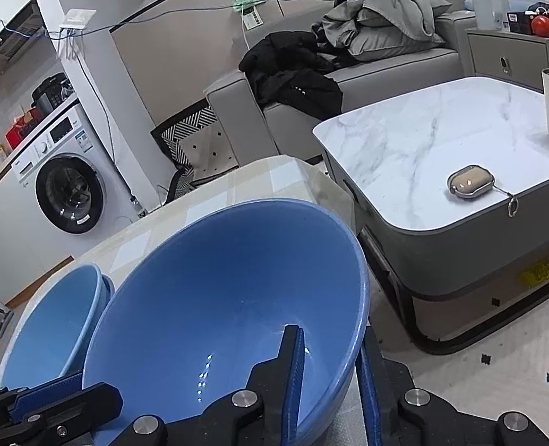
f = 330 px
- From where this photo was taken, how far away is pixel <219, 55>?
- About 208.5 centimeters.
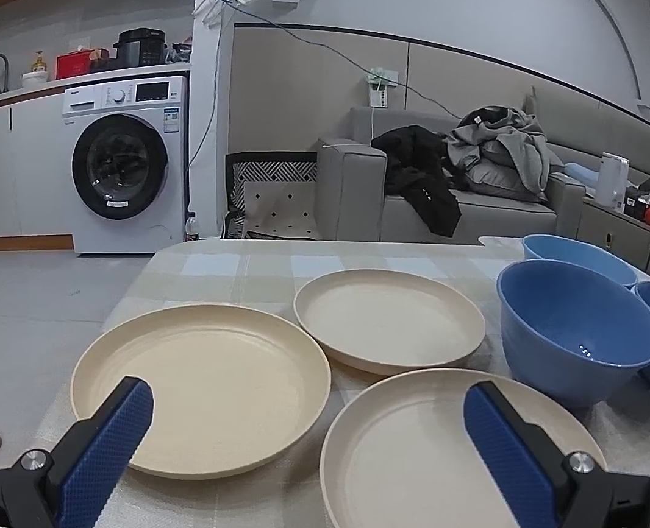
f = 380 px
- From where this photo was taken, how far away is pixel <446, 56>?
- About 252.3 centimeters.
